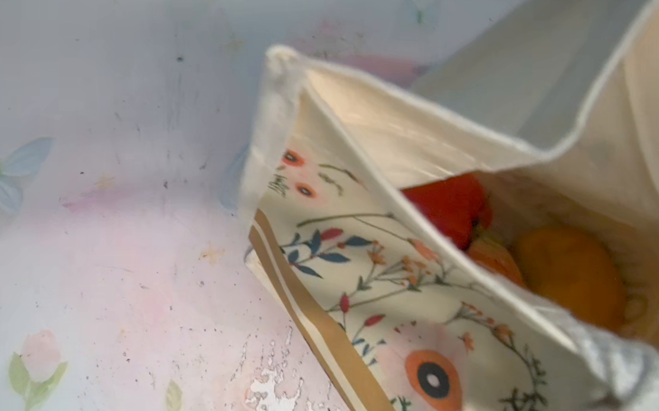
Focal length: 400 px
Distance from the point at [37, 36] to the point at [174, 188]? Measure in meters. About 0.246 m.
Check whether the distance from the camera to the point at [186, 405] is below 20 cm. No.
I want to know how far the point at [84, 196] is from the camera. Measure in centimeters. About 37.6 cm.
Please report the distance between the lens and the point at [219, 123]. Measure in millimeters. About 418 mm.
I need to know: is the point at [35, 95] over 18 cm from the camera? Yes.
